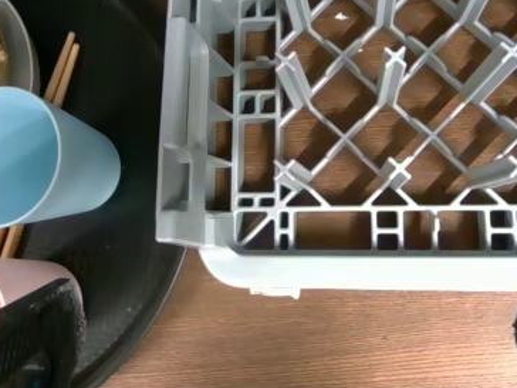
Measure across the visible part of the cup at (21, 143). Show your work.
Real span ~ 7.4 cm
Opposite edges: (12, 88), (34, 221)
Apparent span = sqrt((34 - 12)**2 + (221 - 88)**2) = 135 px
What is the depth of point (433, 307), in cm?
28.5
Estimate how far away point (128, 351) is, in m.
0.295
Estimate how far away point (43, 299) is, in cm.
8.2
